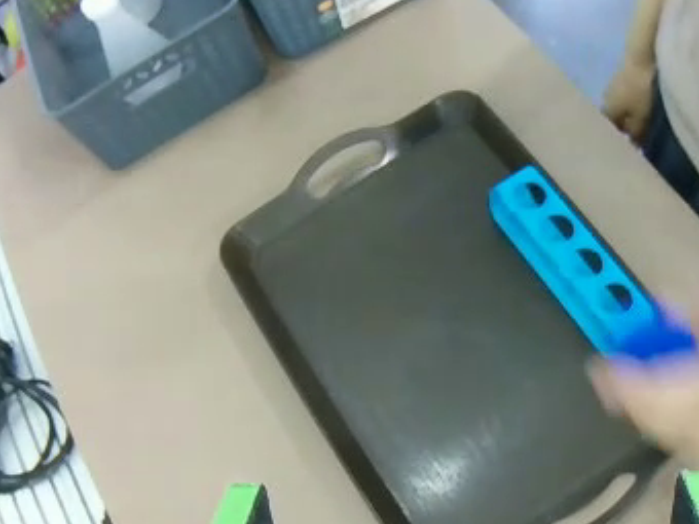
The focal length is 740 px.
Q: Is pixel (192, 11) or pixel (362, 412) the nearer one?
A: Pixel (362, 412).
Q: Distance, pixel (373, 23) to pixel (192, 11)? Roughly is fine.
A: About 23 cm.
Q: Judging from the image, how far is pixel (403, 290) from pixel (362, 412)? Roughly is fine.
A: About 11 cm.
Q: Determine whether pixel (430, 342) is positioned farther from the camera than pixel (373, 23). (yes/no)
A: No.
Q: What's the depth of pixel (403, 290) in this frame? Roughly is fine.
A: About 65 cm.
